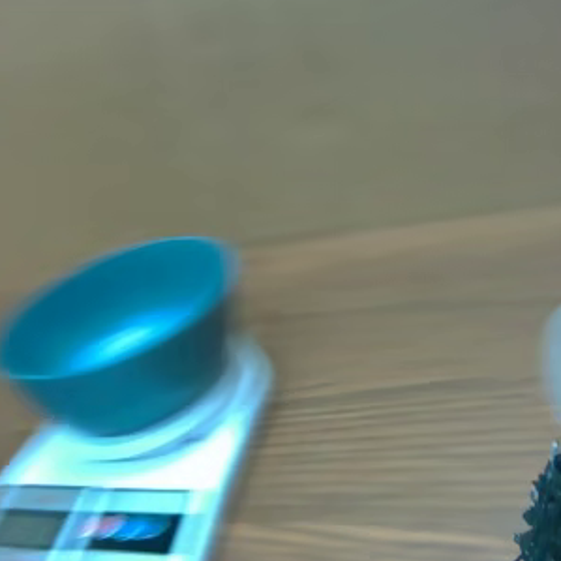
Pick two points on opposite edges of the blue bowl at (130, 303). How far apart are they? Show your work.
Real size ≈ 13.9 cm
Edge pixels: (26, 397), (234, 281)
Apparent size = √((234 - 26)² + (397 - 281)²) = 238 px
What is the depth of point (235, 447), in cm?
36.5
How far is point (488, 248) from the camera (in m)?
0.53
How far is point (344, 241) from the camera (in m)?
0.63
